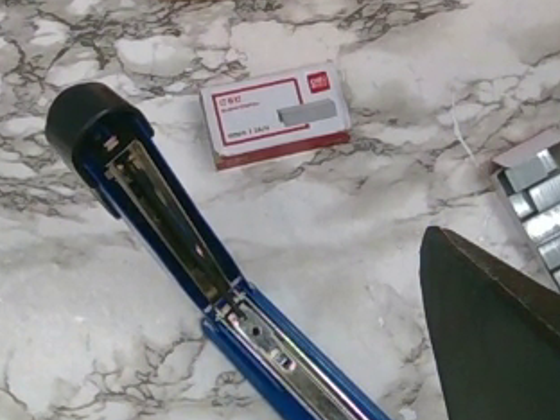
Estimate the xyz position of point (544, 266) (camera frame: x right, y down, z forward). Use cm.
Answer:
(12.6, 2.6, 38.4)

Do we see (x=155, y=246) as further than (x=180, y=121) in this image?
No

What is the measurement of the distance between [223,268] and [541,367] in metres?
0.23

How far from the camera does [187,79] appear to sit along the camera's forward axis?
39.2 cm

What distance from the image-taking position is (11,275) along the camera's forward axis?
0.37 metres

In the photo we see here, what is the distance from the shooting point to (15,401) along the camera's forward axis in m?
0.36

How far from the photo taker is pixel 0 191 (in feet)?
1.23

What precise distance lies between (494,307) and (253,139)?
268 millimetres

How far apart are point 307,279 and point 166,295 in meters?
0.07

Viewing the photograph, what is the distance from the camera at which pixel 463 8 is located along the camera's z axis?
0.41m

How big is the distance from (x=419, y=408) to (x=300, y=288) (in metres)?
0.08

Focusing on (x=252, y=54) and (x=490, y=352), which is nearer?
(x=490, y=352)

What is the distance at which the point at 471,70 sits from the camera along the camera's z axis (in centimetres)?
40.4

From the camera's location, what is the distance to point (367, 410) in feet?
1.15

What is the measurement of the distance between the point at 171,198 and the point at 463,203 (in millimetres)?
178

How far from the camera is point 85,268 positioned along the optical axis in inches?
14.56

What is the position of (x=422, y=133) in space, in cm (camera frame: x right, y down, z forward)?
(7.1, -3.9, 39.5)

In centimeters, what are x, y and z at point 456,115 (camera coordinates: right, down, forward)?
(8.9, -4.9, 39.9)

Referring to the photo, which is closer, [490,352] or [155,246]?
[490,352]

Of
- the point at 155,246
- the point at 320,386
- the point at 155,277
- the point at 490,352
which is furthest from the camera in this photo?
the point at 155,277

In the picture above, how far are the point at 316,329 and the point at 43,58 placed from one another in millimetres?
193

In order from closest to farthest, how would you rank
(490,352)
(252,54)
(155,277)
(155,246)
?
(490,352) → (155,246) → (155,277) → (252,54)

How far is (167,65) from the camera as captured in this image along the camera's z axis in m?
0.39
